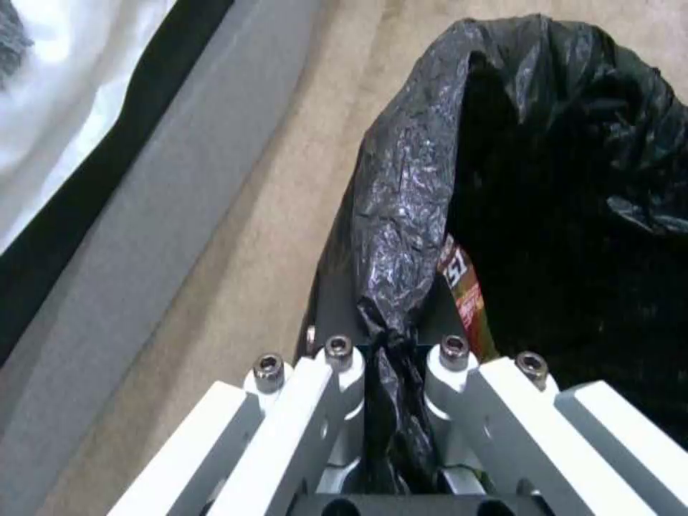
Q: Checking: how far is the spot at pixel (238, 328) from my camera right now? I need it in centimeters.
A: ~51.2 centimeters
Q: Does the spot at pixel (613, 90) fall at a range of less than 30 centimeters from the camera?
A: Yes
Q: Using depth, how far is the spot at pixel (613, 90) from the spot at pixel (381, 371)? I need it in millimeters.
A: ~144 millimeters
